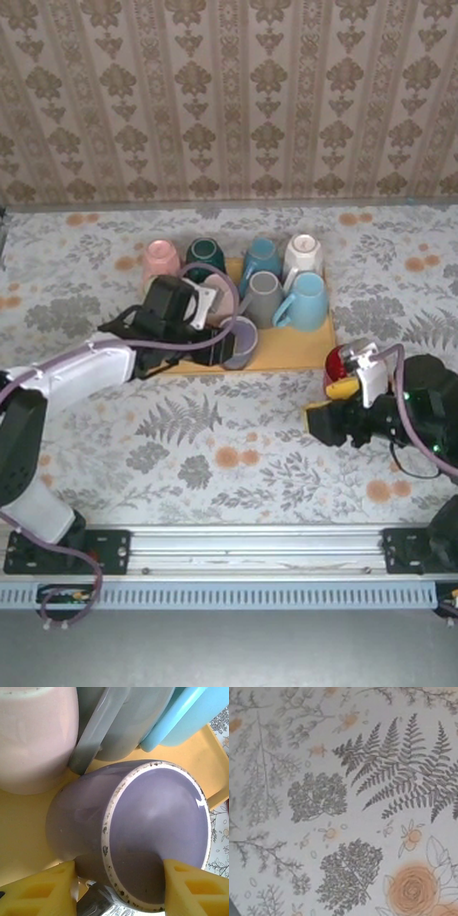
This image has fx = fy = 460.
If I'm looking through this camera, how far away is the spot at pixel column 230, row 688 (centimetres)? Answer: 60.2 cm
Okay, how far behind the spot at pixel column 407, row 892 does the spot at pixel column 326, row 731 sit (centimetres)? Answer: 12.9 cm
So how far is the spot at pixel column 414, row 773 from the spot at pixel column 268, row 910 (centimetres)? Answer: 16.7 cm
How far do you reckon the spot at pixel column 369, row 868 is from the spot at pixel column 230, row 688 (centimetres)? Answer: 34.6 cm
